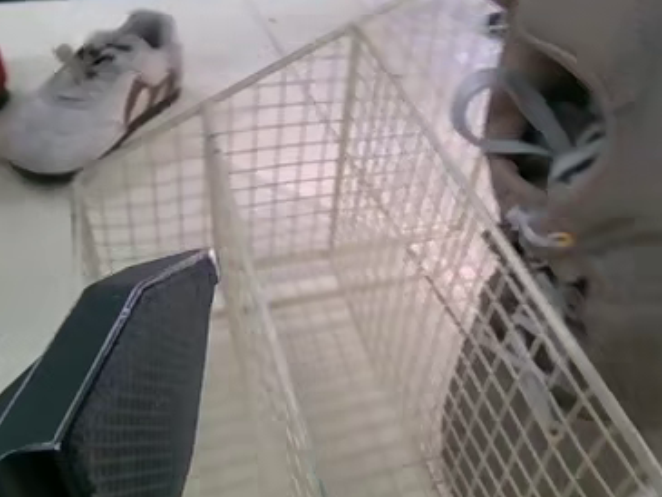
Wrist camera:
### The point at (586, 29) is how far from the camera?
0.149 m, roughly.

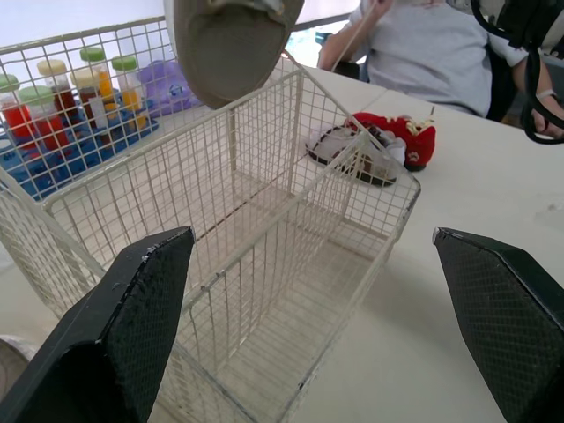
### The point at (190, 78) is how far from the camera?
0.278 m, roughly.

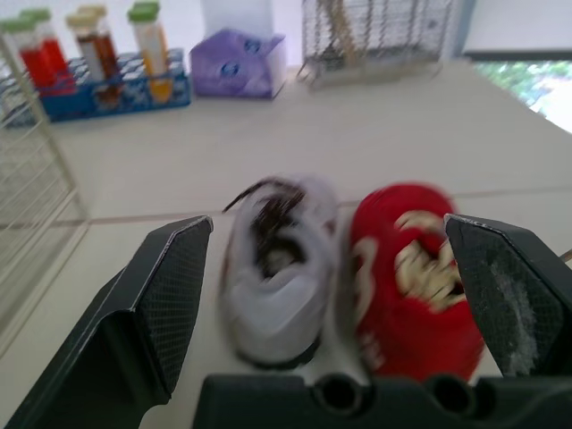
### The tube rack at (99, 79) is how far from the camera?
0.444 m, roughly.

